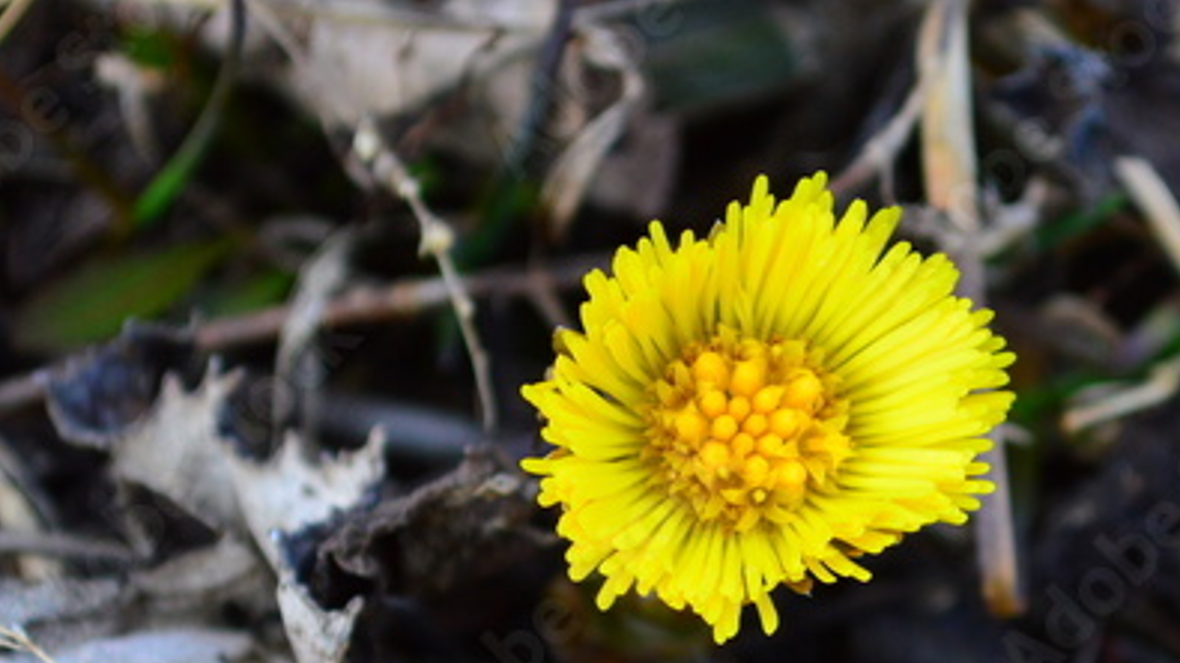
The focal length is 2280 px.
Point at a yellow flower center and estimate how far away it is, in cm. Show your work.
Location: (748, 428)
Edge pixels: (655, 389), (837, 470)
Apparent size = √((837 - 655)² + (470 - 389)²) = 199 px
Physical size ≈ 1.0 cm
Depth = focal length × physical size / apparent size = 2280 × 1.0 / 199 = 11.5 cm
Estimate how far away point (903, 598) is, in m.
0.145
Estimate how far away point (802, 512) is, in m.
0.118
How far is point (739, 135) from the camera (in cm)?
15.5
